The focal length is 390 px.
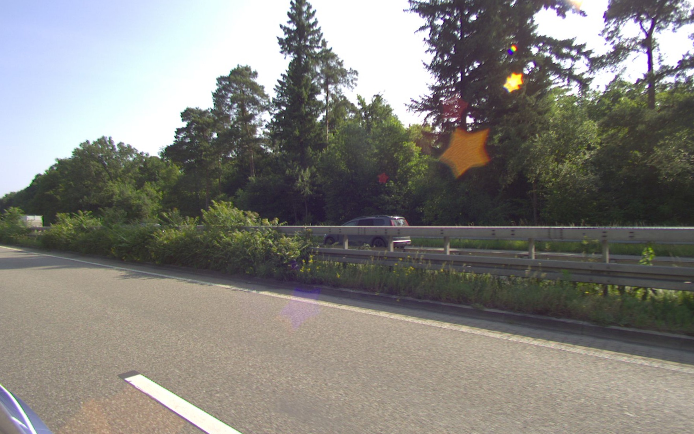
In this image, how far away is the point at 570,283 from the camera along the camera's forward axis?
5922 mm

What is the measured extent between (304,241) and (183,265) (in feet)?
16.0

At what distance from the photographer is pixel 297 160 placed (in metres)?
48.2

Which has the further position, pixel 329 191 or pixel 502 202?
pixel 329 191

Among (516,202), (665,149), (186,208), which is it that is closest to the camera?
(665,149)

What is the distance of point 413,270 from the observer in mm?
7992

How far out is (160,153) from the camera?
2676 inches

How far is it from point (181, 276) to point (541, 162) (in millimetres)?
25176

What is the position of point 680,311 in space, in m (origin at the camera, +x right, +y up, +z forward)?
(4.33, -1.19, 5.26)

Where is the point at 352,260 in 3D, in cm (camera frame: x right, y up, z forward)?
(11, -94, 892)

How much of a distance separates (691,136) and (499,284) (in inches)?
868

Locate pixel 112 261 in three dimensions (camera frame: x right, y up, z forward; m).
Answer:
(-9.65, -1.79, 15.91)

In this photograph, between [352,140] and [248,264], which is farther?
[352,140]

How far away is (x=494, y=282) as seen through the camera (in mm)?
7048

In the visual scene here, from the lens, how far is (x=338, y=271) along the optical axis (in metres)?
9.43

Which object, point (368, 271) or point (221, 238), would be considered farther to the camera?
point (221, 238)

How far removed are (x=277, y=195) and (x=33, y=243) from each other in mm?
24832

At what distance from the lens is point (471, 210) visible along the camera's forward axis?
3361 centimetres

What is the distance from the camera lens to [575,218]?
91.5 ft

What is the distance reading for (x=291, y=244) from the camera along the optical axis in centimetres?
968

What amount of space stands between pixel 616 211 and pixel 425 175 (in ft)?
51.7

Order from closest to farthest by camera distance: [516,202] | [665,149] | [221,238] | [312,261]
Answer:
[312,261]
[221,238]
[665,149]
[516,202]

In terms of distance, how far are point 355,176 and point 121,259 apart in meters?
26.5
